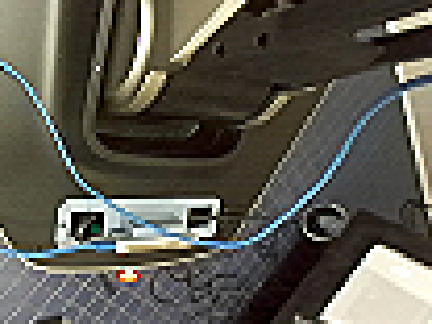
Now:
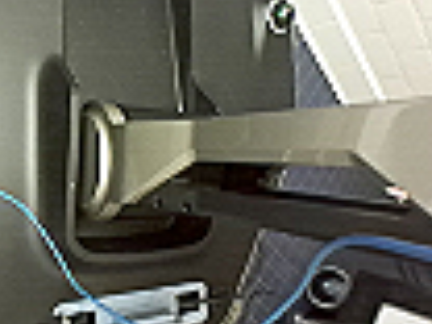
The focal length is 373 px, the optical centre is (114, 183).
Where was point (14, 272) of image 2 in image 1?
[21, 159]
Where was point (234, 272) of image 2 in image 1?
[251, 193]
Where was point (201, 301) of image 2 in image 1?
[211, 217]
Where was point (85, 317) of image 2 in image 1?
[93, 217]
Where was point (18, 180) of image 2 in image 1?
[33, 57]
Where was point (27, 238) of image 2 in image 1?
[38, 124]
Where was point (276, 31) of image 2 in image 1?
out of view
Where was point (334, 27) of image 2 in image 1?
out of view
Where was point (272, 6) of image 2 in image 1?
out of view
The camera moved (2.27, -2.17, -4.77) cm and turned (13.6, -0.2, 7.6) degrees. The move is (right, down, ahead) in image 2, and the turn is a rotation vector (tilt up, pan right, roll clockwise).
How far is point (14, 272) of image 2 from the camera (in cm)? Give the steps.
In image 1: (21, 159)
Lens distortion: small
With the camera's turn undone = (21, 159) rotated by (-13.6, 0.2, -7.6) degrees = (24, 261)
Shift in y = 261 - 272 = -11 px
Pixels from centre = 261 - 183 = 78 px
Depth = (focal length * move down - pixels from centre * move ahead) / shift = (373 * (-2.17) - 78 * (-4.77)) / (-11) = (-809.41 - (-372.06)) / (-11) = -437.35 / (-11) = 39.8 cm
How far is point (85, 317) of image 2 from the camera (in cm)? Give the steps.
In image 1: (93, 217)
Lens distortion: small
With the camera's turn undone = (93, 217) rotated by (-13.6, 0.2, -7.6) degrees = (104, 312)
Shift in x = 104 - 85 = 19 px
Pixels from centre = 104 - 114 = -10 px
Depth = (focal length * move right - pixels from centre * move ahead) / shift = (373 * 2.27 - (-10) * (-4.77)) / 19 = (846.71 - 47.7) / 19 = 799.01 / 19 = 42.1 cm
